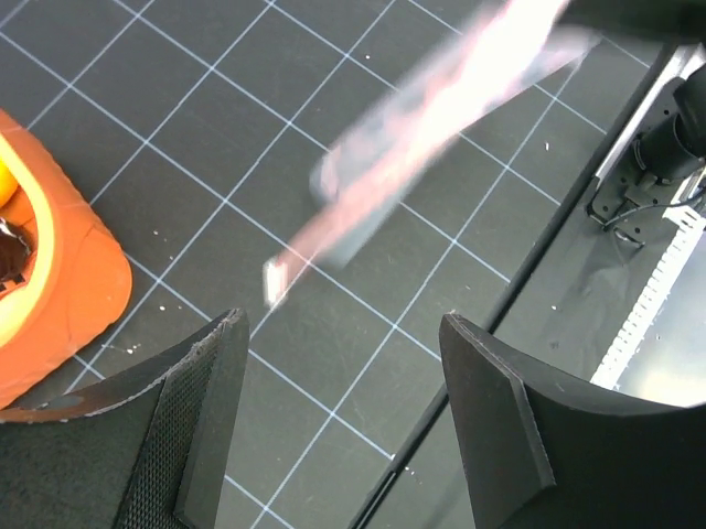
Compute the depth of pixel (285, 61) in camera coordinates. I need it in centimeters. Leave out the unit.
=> 48.0
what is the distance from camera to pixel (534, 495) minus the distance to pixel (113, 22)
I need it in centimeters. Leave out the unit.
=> -40.3
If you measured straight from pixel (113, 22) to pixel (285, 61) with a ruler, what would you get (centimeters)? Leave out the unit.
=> 19.8
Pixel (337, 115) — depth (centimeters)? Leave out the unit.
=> 47.2
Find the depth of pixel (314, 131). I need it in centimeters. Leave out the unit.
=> 46.7
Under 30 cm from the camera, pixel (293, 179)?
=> no
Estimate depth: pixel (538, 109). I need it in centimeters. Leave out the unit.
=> 48.4
